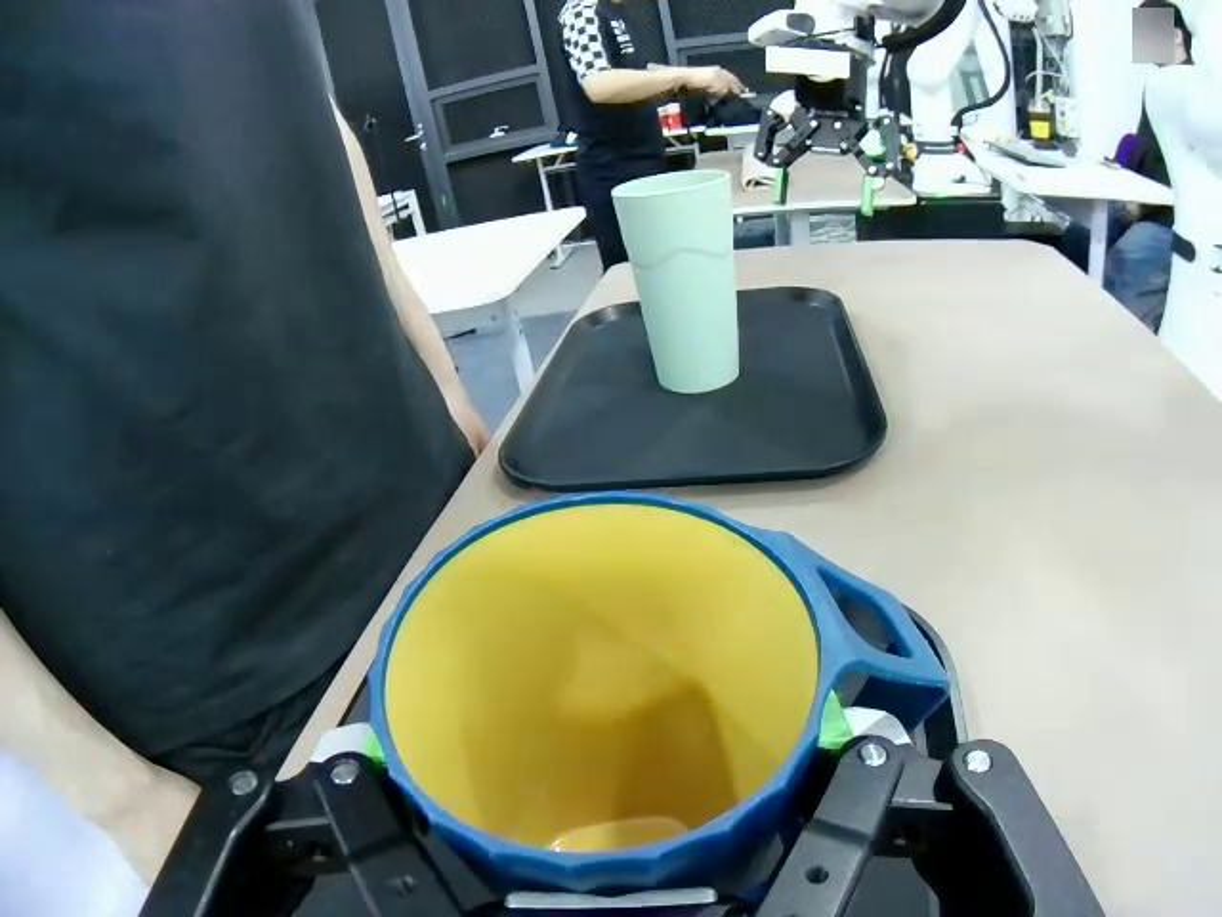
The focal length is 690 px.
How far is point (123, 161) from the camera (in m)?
0.23
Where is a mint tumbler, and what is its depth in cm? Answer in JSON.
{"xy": [676, 218], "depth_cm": 45.6}
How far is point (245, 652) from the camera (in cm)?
31.5
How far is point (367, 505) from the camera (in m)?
0.39
